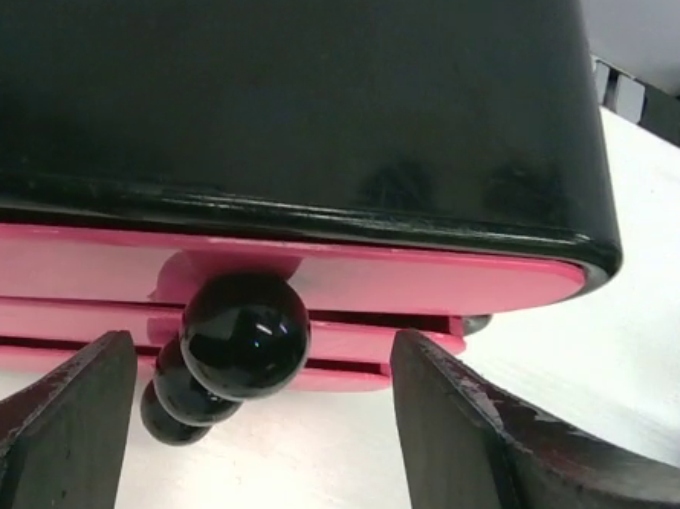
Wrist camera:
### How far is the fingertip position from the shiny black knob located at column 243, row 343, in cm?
approximately 0.8 cm

